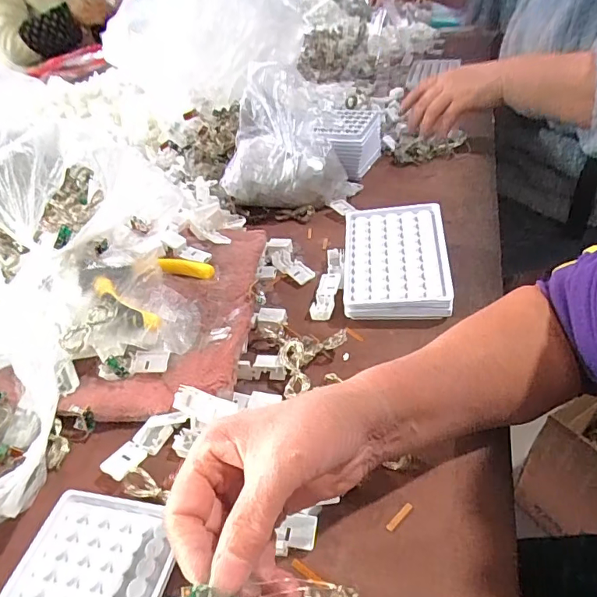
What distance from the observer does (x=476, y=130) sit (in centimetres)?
67.2

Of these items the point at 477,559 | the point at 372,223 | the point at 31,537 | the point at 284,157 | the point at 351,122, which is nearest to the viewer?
the point at 477,559

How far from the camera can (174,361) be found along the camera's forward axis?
383mm

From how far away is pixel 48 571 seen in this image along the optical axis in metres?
0.29

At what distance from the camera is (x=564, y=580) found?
1.519ft

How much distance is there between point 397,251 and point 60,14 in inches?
64.47

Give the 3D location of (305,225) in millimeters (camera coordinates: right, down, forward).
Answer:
(9, -88, 571)

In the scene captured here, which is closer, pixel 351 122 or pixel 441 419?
pixel 441 419

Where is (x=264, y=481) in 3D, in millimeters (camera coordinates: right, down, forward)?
(-15, 79, 205)

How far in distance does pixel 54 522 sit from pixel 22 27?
68.83 inches

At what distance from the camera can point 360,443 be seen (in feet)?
0.80

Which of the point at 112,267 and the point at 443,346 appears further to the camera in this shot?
the point at 112,267

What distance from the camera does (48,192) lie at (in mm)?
472

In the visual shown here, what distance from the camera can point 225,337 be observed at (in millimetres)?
385

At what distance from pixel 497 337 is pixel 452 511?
0.378ft

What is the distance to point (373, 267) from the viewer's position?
448 millimetres

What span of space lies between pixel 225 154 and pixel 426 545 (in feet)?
1.81

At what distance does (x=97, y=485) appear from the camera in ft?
1.10

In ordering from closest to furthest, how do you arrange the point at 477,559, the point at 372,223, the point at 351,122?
the point at 477,559 → the point at 372,223 → the point at 351,122

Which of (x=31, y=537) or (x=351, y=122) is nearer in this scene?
(x=31, y=537)

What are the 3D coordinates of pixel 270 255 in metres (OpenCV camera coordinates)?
(-0.030, -0.047, 0.518)

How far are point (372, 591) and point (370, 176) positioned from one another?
510 millimetres

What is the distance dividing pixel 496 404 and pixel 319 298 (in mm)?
201
